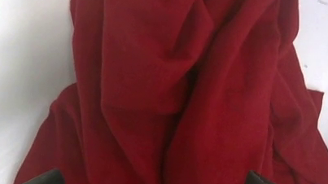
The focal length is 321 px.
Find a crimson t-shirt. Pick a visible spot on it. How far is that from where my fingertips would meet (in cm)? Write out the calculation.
Where the fingertips would meet: at (151, 176), depth ≈ 14.9 cm
Crimson t-shirt: at (172, 105), depth ≈ 21.2 cm
Ahead = object depth - fingertip depth = 21.2 - 14.9 = 6.3 cm
Right of the fingertips ≈ 1.2 cm
Down from the fingertips ≈ -4.0 cm
Straight-line distance = √(ahead² + right² + down²) = √(6.3² + 1.2² + (-4.0)²) = 7.6 cm
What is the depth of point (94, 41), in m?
0.20
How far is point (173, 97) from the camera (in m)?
0.21
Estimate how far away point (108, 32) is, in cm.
18.7
